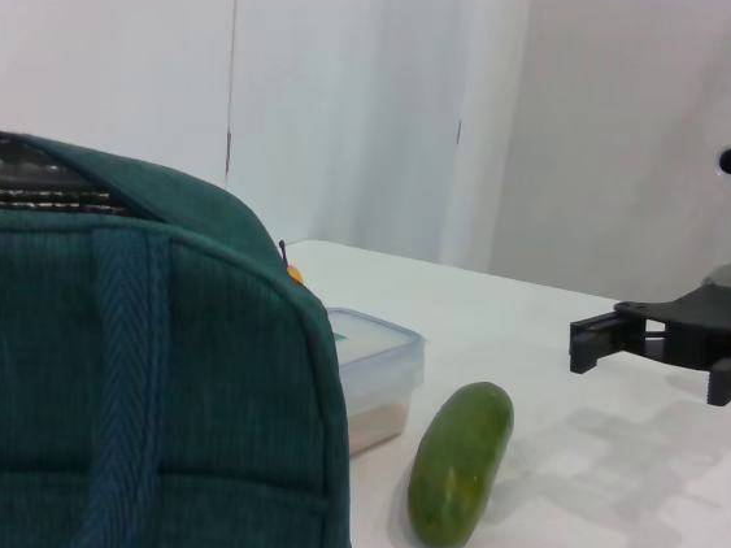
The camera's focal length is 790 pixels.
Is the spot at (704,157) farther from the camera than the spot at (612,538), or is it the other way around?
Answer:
spot at (704,157)
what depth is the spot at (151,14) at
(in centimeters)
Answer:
68.1
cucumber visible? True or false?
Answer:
True
